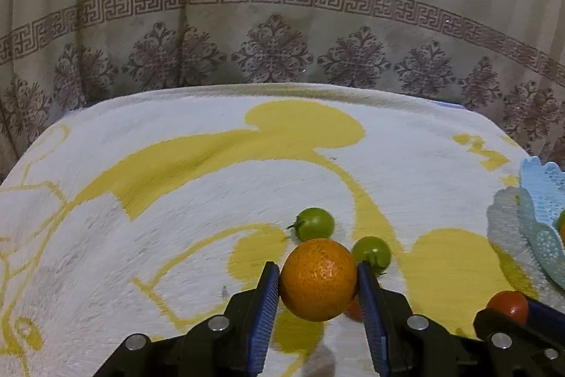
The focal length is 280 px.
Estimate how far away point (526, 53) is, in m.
0.43
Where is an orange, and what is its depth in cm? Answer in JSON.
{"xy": [319, 272], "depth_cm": 10.9}
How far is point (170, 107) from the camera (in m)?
0.33
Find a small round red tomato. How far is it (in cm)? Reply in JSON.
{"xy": [511, 303], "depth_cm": 11.6}
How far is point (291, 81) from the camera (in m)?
0.48
